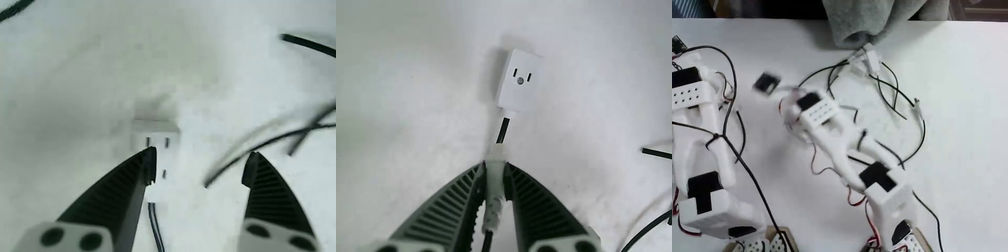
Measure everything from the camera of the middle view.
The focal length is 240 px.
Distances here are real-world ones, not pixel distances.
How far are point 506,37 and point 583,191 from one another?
0.500ft

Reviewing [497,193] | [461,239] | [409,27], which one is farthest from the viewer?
[409,27]

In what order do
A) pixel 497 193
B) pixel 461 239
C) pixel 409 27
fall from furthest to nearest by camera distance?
pixel 409 27 → pixel 497 193 → pixel 461 239

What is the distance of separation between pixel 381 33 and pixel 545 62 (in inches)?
4.86

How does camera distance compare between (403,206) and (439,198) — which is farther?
(403,206)

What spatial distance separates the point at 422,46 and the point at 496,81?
61 millimetres

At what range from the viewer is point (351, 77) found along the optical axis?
0.17 meters

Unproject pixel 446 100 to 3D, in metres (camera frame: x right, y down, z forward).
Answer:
(-0.042, -0.019, 0.187)

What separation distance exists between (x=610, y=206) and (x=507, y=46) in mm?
176

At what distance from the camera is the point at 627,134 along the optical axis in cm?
21.3

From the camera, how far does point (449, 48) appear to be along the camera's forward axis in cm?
17.8

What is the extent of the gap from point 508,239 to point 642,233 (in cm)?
13.0

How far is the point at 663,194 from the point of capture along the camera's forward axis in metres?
0.23

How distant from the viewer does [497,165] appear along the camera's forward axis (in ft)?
0.43

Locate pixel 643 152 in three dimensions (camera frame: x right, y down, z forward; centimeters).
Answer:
(13.1, 2.6, 21.8)

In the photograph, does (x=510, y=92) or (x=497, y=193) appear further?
(x=510, y=92)

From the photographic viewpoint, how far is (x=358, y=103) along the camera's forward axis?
179 millimetres

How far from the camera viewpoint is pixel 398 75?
0.18m

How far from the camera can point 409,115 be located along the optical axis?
0.609 ft

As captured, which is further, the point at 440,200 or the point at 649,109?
the point at 649,109

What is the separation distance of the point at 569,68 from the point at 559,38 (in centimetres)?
2.5

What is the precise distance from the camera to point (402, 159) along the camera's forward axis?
193 mm

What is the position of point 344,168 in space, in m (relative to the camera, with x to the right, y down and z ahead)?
(-0.122, 0.035, 0.188)
